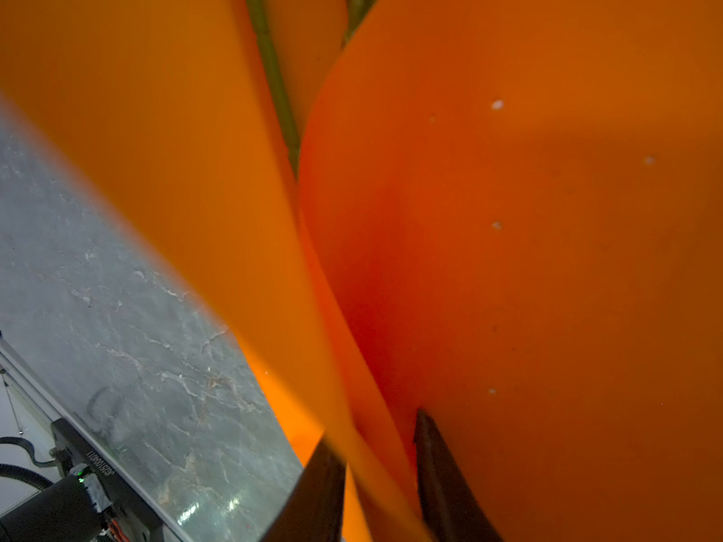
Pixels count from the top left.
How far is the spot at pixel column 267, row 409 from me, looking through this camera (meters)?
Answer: 0.154
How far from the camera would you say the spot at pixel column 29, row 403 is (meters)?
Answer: 0.441
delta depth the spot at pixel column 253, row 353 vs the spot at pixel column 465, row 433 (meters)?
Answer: 0.050
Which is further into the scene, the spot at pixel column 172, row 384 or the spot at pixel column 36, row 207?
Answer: spot at pixel column 36, row 207
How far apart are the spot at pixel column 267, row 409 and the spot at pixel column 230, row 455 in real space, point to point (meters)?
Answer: 0.057
